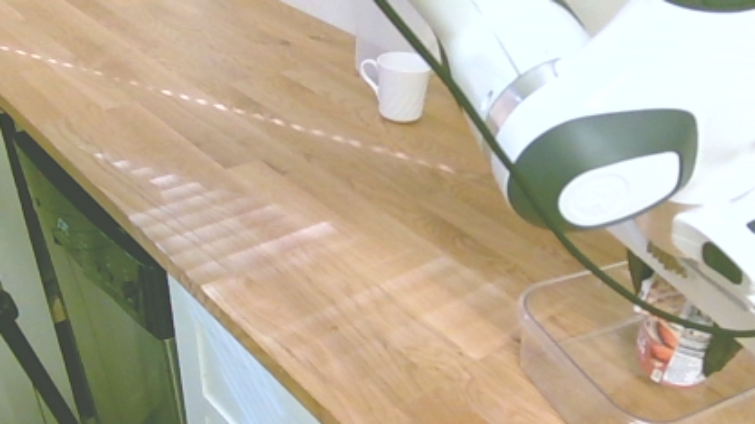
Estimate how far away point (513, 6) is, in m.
0.445
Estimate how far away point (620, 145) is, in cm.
37.7
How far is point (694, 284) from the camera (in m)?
0.526
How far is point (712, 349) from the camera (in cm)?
56.8
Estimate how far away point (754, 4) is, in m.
0.355
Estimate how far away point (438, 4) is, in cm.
42.9
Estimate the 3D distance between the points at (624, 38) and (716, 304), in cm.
22.5
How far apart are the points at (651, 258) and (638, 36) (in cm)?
23.2
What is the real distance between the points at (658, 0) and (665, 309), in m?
0.345
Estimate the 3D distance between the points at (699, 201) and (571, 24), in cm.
13.7
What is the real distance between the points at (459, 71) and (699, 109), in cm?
15.5
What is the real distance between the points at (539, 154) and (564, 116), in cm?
2.4
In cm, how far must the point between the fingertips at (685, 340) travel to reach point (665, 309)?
3.5
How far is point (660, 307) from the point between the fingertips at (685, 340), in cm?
3.6
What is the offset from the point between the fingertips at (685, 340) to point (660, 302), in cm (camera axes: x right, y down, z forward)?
-2.0, -3.3, 0.7
